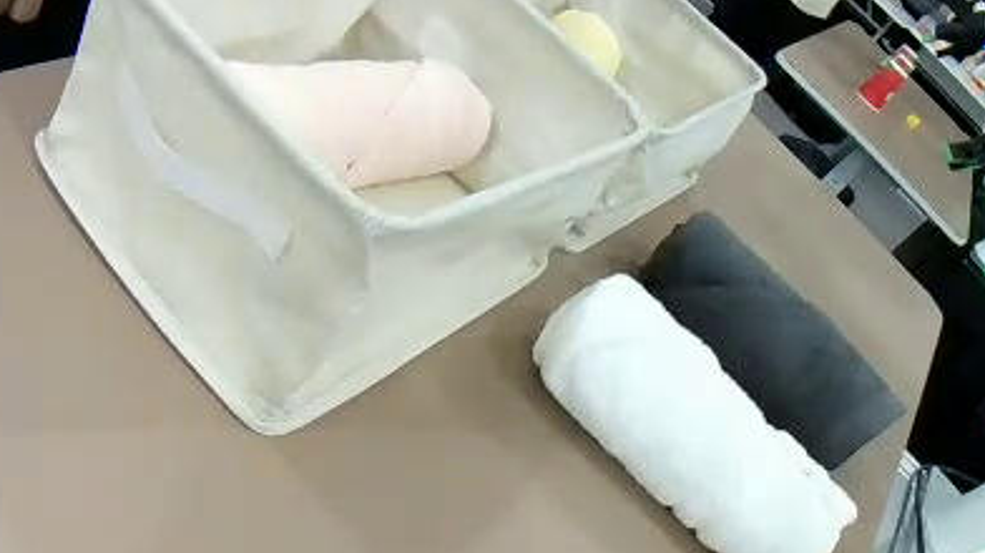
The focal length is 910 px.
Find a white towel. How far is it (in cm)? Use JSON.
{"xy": [636, 380], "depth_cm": 50.5}
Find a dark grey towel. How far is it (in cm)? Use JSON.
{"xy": [787, 355], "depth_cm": 64.0}
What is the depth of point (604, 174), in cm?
53.5
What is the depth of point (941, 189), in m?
2.046
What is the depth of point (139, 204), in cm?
39.1
